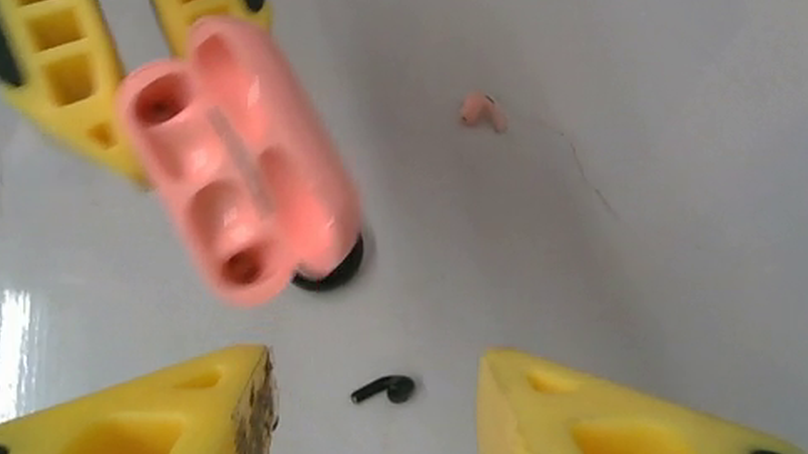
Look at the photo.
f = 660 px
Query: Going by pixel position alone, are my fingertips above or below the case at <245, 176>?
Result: below
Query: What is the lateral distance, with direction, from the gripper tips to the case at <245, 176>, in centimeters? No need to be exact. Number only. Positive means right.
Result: -3
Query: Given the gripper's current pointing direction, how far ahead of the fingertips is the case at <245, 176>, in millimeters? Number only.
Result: 56
